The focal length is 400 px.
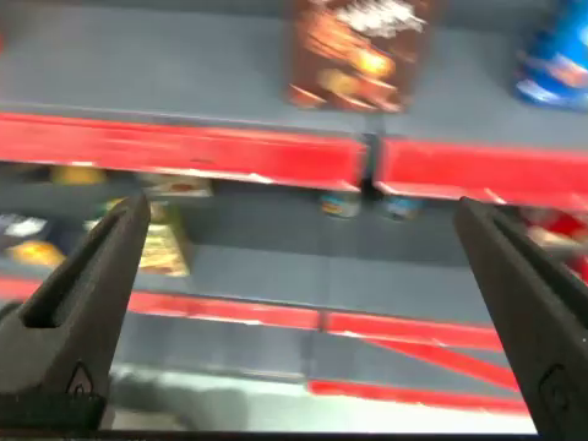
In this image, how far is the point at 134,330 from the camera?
972 millimetres

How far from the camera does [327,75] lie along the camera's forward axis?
292mm

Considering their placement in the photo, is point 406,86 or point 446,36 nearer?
point 406,86

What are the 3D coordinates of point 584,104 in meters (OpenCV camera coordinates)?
(0.219, -0.088, 0.309)

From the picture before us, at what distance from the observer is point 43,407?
0.200 ft

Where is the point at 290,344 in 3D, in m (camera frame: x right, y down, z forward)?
(-0.008, 0.296, 0.955)

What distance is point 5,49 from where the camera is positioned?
1.120 feet

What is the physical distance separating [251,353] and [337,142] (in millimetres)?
751

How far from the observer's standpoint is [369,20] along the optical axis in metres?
0.273

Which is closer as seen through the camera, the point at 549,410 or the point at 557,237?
the point at 549,410

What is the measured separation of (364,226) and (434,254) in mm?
123

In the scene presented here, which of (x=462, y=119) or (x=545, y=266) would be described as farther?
(x=462, y=119)

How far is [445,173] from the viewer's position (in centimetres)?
31.7

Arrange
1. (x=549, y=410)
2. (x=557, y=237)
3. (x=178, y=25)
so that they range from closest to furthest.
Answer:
(x=549, y=410) → (x=178, y=25) → (x=557, y=237)

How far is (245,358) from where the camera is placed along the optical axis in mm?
942

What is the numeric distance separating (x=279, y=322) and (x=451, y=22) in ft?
1.562

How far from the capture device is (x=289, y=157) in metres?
0.319

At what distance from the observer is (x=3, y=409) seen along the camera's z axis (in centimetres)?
5.9

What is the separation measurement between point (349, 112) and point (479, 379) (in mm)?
840

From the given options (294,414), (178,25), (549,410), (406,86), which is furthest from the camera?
(294,414)

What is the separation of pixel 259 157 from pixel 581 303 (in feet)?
0.853

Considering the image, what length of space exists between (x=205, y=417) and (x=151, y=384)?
0.160m

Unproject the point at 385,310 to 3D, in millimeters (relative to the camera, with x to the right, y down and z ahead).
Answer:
(141, 139, 625)
